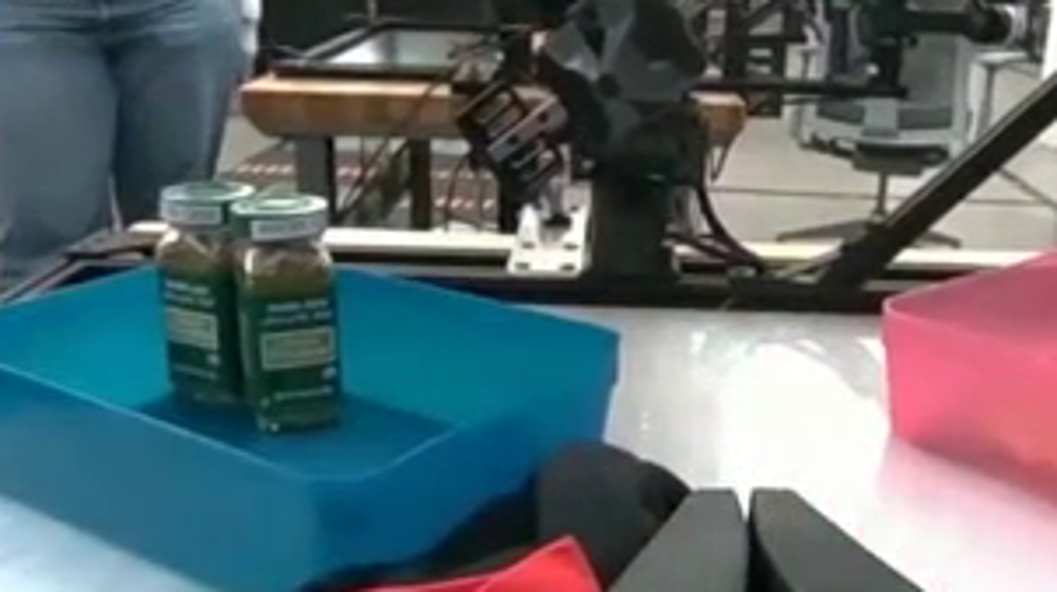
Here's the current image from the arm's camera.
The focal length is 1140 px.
The blue tray seen at (481, 380) is fixed in place; which horizontal direction should the green-lidded spice jar seen at (285, 274) be shifted to reach it?
right
When the green-lidded spice jar seen at (285, 274) is moved to the black cloth seen at (596, 499), does it go right or left in the photo?
right
As seen in the frame, should the blue tray seen at (481, 380) be carried up or down to reach the black cloth seen at (596, 499)?
down
Ignoring horizontal offset, is the green-lidded spice jar seen at (285, 274) down or up from the blue tray seen at (481, 380) in the frame?
up
Which way does the black cloth seen at (596, 499) need to move relative to the camera to reach the green-lidded spice jar seen at (285, 274), farther or closer?
farther
camera-relative depth of the black cloth seen at (596, 499) versus the blue tray seen at (481, 380): farther or closer?
closer
